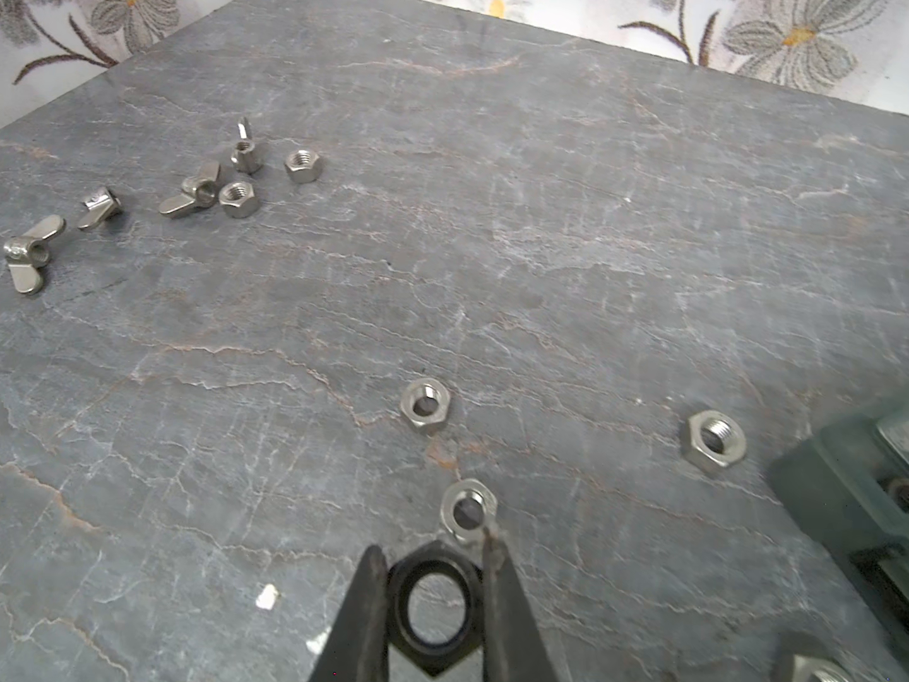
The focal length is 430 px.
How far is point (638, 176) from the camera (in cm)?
31.4
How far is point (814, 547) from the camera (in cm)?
18.3
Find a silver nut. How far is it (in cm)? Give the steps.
Location: (714, 441)
Edge pixels: (683, 455), (739, 426)
Size in pixels = √((739 − 683)² + (455 − 426)²) = 63 px
True size ≈ 2.9 cm
Depth = focal length × true size ÷ size in pixels = 430 × 2.9 ÷ 63 = 19.8 cm
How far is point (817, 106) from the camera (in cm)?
34.9
